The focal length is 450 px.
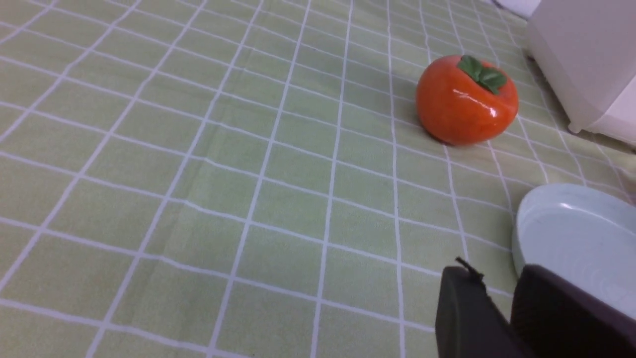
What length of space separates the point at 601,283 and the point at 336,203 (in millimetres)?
196

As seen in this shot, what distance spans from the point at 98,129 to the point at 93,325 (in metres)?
0.12

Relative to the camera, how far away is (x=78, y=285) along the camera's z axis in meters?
0.20

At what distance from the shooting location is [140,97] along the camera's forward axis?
29.6 cm

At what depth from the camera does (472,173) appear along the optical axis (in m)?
0.36

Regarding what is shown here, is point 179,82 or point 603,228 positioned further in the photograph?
point 603,228

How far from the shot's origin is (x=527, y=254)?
12.04 inches

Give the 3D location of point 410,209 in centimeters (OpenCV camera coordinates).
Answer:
(6.1, 1.7, 30.5)

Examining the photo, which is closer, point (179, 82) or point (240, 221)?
point (240, 221)

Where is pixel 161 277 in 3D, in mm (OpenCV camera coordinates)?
(-75, 43, 211)

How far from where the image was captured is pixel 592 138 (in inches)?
18.98

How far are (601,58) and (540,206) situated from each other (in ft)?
0.62

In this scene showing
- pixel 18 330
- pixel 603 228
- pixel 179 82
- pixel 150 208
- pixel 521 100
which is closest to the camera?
pixel 18 330

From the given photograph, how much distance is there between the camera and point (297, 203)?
0.28 meters

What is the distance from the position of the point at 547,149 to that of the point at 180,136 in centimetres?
33.9

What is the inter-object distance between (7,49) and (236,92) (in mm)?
146

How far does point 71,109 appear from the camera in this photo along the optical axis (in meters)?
0.27

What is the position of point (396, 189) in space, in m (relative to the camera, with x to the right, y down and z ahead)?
(0.054, 0.003, 0.316)

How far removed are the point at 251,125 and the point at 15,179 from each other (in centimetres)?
14.3

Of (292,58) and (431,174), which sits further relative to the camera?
(292,58)

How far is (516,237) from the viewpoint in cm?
30.3

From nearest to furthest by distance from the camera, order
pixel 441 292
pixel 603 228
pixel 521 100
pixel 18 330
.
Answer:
1. pixel 441 292
2. pixel 18 330
3. pixel 603 228
4. pixel 521 100

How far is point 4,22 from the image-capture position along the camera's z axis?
0.992ft
